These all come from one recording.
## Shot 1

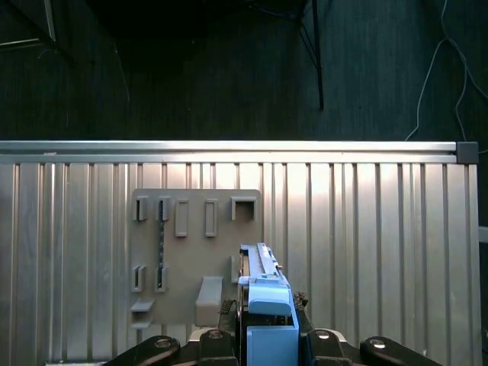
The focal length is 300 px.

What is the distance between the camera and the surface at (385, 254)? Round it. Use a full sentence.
From the viewpoint of this photo, the surface at (385, 254) is 20 inches away.

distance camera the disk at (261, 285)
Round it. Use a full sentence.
The disk at (261, 285) appears at a camera distance of 5 inches.

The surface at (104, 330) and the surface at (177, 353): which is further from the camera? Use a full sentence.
Between the surface at (177, 353) and the surface at (104, 330), the one that lies farther from the camera is the surface at (104, 330).

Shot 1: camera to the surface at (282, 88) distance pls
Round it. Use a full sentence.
The surface at (282, 88) lies at roughly 52 inches from the camera.

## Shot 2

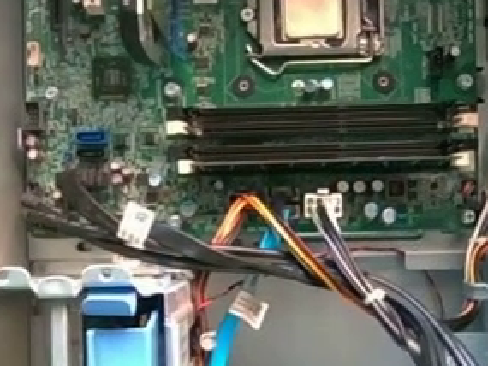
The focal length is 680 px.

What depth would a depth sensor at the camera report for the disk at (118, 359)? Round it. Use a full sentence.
From the viewpoint of this photo, the disk at (118, 359) is 9 inches away.

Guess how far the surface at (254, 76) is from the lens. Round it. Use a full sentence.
The camera is separated from the surface at (254, 76) by 15 inches.

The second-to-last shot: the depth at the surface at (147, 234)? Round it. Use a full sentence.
Looking through the camera, the surface at (147, 234) is about 19 inches away.

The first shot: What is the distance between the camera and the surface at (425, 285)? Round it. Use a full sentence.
The distance from the camera to the surface at (425, 285) is 20 inches.

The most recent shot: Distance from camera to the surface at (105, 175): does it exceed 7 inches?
yes

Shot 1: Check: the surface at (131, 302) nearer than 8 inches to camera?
no

